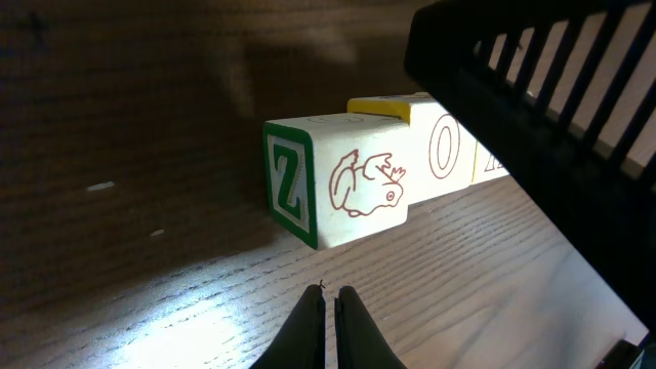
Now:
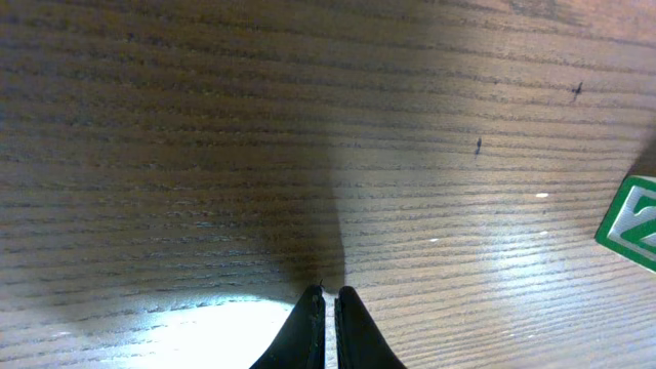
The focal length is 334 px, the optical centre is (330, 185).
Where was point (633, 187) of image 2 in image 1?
[268, 136]
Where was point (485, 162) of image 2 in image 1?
out of view
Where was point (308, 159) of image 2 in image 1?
out of view
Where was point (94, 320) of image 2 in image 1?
out of view
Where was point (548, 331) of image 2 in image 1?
hidden
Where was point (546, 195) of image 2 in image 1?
[119, 183]
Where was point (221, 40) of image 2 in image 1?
out of view
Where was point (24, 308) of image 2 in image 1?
out of view
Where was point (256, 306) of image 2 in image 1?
out of view
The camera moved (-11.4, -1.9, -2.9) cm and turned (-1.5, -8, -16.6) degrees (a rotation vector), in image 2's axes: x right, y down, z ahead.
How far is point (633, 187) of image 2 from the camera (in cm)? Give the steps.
Same point in image 1: (268, 136)
Lens distortion: small
Corrected for the turn = (268, 136) rotated by (1.5, 8, 16.6) degrees = (332, 119)
Disparity in x = 332 - 633 = -301 px
Pixels from centre = 332 - 330 = 2 px
Depth = (focal length * move right - pixels from centre * move ahead) / disparity = (334 * (-11.4) - 2 * (-2.9)) / (-301) = (-3807.6 - (-5.8)) / (-301) = -3801.8 / (-301) = 12.6 cm
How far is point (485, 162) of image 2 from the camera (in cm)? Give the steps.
Same point in image 1: out of view, so can't triangulate
Depth ~ 10.1 cm
